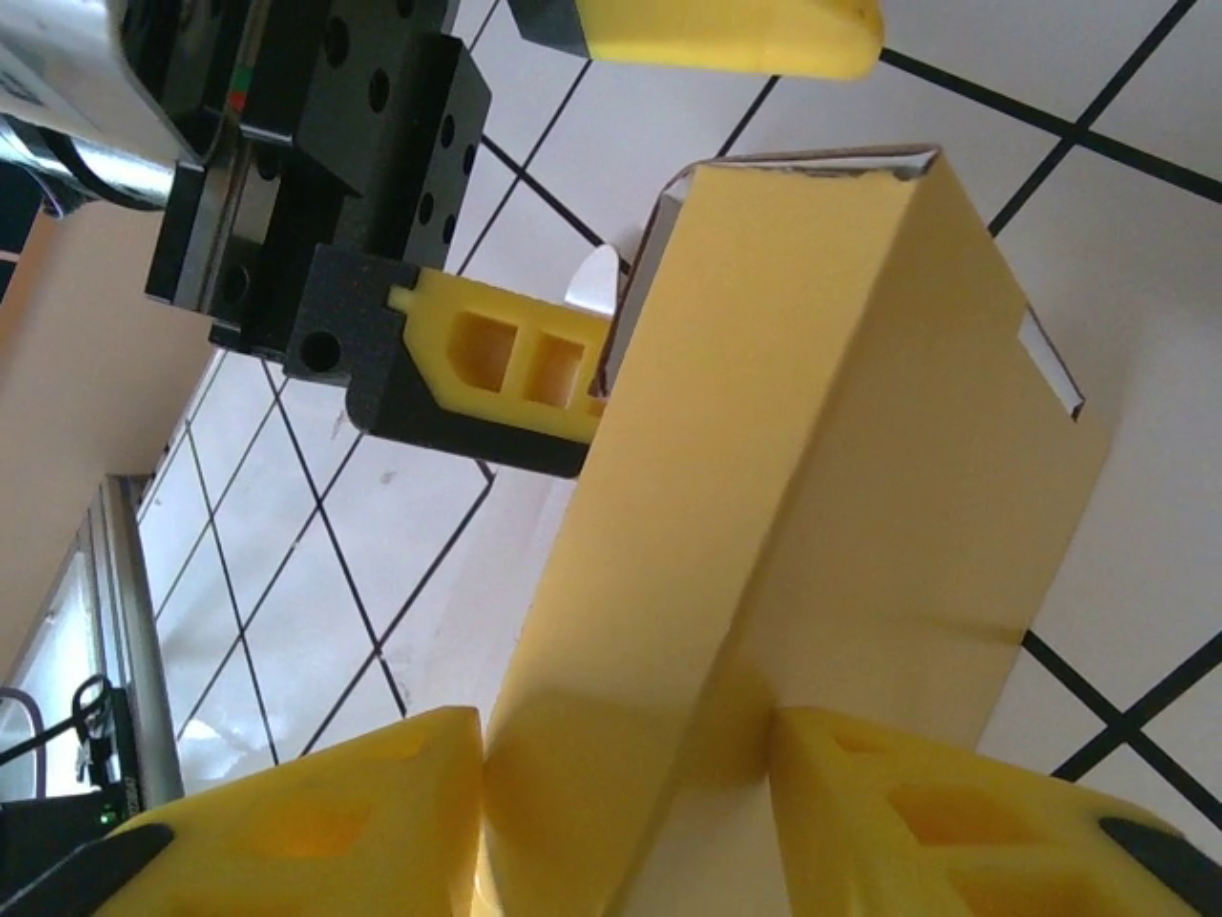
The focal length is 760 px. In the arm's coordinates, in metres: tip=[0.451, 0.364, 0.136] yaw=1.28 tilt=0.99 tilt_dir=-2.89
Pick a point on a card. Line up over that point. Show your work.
Card: pixel (802, 478)
Going straight down, the gripper lands at: (627, 744)
Error right in the image ≈ 0.032 m
Error up in the image ≈ 0.025 m
Image right, in the arm's axes = (cos(yaw), sin(yaw)) = (cos(1.28), sin(1.28)) = (0.287, 0.958)
Image up, in the arm's axes = (-sin(yaw), cos(yaw)) = (-0.958, 0.287)
Move = error right × image right + error up × image up = 0.032 × (0.287, 0.958) + 0.025 × (-0.958, 0.287) = (-0.015, 0.038) m
New position = tip + move = (0.451, 0.364) + (-0.015, 0.038) = (0.436, 0.402) m
Distance to move = √((-0.015)² + 0.038²) = 0.041 m
Lined up to begin with (within 0.02 m)? 0.041 ≥ 0.02, so no
